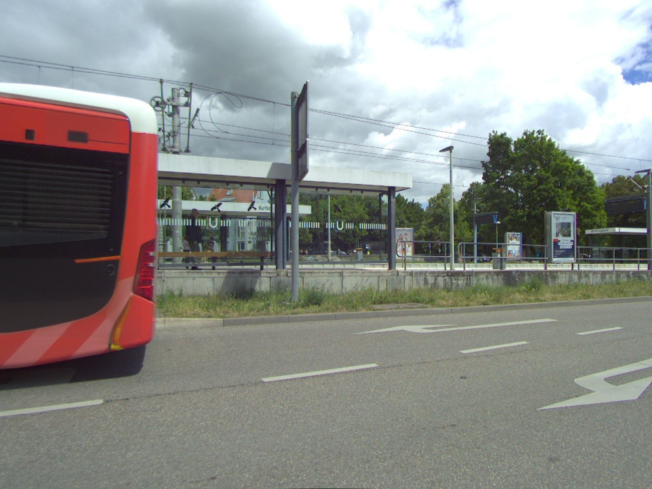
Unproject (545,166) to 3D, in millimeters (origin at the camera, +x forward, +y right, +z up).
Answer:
(42894, 23604, 8076)

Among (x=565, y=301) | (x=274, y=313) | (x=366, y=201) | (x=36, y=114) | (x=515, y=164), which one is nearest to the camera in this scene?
(x=36, y=114)

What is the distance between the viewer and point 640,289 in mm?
13511

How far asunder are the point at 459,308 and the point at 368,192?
5769 millimetres

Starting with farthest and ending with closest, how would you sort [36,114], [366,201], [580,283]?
[366,201]
[580,283]
[36,114]

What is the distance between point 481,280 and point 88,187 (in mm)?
10743

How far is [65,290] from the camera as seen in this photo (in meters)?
4.08

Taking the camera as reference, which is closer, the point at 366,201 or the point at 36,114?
the point at 36,114

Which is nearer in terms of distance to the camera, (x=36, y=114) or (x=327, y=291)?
(x=36, y=114)

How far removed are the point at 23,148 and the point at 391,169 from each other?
9763mm

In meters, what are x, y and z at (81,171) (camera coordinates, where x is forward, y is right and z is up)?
(4.21, -2.54, 0.73)

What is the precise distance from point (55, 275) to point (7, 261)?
42cm

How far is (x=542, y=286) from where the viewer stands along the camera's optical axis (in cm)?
1317

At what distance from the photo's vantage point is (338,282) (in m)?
11.6

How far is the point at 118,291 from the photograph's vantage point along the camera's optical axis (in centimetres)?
427

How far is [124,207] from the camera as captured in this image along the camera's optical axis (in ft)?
14.1

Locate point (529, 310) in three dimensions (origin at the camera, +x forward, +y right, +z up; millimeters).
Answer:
(9476, 4831, -1514)

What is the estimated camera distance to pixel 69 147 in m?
4.08

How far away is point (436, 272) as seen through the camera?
1291 cm

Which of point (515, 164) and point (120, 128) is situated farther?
point (515, 164)

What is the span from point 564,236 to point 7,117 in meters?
16.8

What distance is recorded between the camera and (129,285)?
4.33m

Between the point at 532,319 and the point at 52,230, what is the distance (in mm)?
8540
